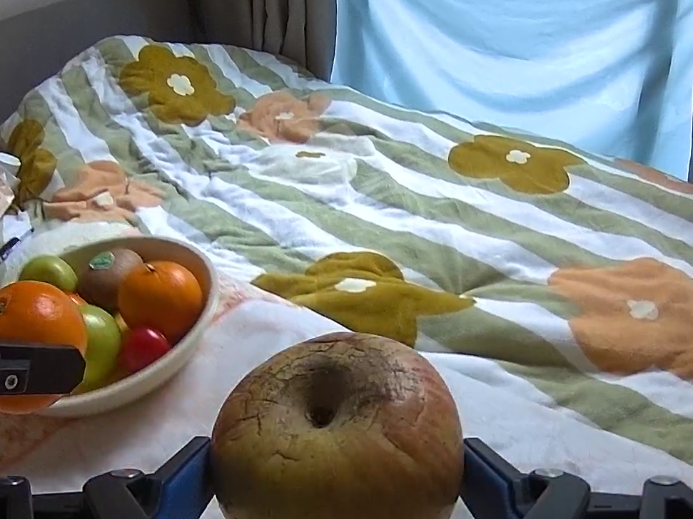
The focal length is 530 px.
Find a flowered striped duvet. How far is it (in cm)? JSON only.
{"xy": [649, 308], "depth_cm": 66.2}
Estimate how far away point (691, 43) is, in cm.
100.9
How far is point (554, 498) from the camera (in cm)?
8.2
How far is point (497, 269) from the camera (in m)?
0.765
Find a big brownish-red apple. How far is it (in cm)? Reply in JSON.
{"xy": [335, 446], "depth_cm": 11.0}
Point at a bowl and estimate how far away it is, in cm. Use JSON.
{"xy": [138, 385], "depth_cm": 31.0}
